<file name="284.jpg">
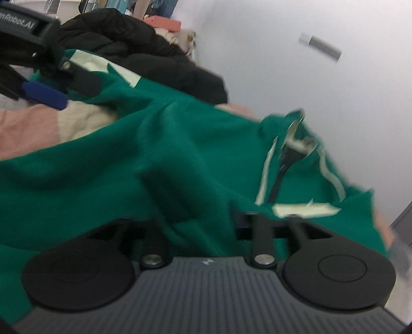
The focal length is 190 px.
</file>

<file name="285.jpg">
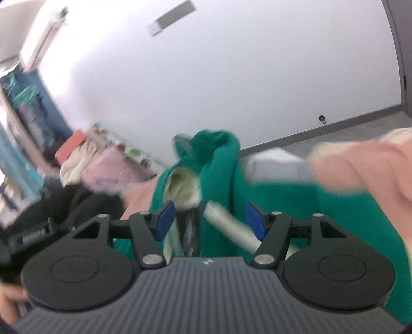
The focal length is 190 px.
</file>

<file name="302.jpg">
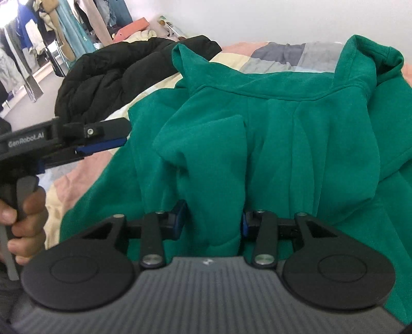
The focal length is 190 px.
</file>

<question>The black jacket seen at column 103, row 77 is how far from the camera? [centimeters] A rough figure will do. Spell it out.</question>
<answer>fifty-one centimetres</answer>
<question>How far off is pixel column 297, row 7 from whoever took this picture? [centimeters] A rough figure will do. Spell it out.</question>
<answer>ninety-two centimetres</answer>
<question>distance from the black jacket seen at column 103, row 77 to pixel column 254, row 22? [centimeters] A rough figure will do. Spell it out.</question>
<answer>one hundred twenty-seven centimetres</answer>
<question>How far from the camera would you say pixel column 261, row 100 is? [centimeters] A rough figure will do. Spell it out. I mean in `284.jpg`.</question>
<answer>one hundred fifty centimetres</answer>
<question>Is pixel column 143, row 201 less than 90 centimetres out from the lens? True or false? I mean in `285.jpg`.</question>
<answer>true</answer>
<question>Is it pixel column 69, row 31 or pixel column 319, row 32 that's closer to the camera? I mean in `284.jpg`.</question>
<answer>pixel column 69, row 31</answer>
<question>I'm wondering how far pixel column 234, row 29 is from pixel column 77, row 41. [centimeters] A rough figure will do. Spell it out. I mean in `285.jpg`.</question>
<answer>one hundred twenty-five centimetres</answer>
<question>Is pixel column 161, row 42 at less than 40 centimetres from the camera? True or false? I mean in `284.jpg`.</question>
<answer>false</answer>
